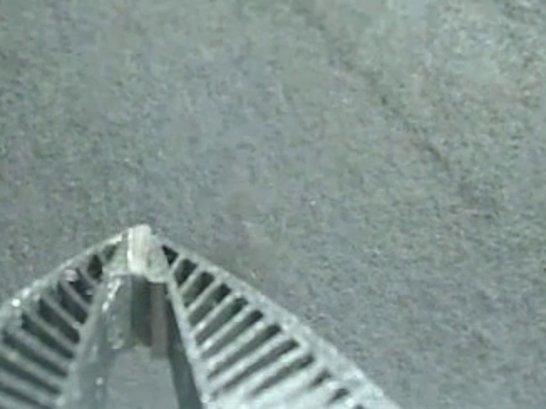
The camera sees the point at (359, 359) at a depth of 6.3 inches.
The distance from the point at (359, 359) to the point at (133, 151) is 2.5 inches.
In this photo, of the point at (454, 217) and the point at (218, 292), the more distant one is the point at (454, 217).
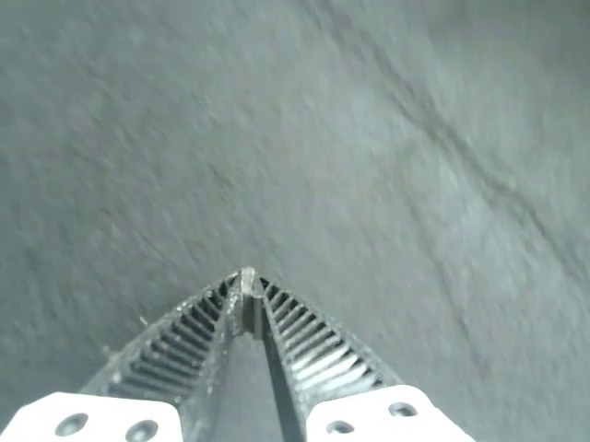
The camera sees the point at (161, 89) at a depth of 5.6 inches.
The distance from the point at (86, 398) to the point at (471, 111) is 6.3 inches.
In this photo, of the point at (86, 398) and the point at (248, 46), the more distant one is the point at (248, 46).
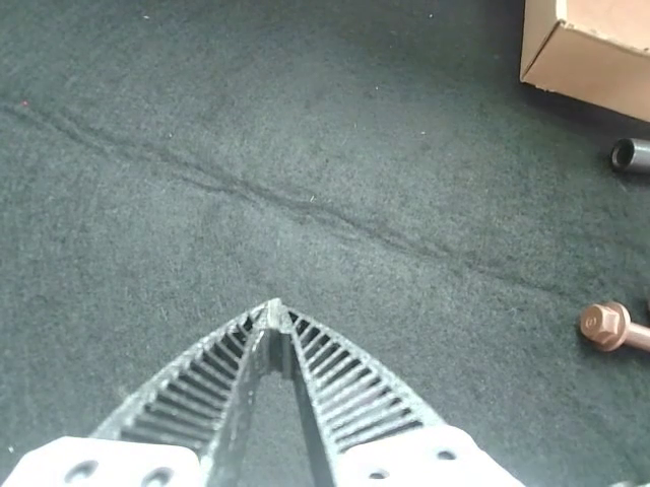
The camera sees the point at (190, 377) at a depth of 3.6 inches.
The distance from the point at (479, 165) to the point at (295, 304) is 4.9 inches.
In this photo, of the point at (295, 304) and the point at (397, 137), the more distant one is the point at (397, 137).
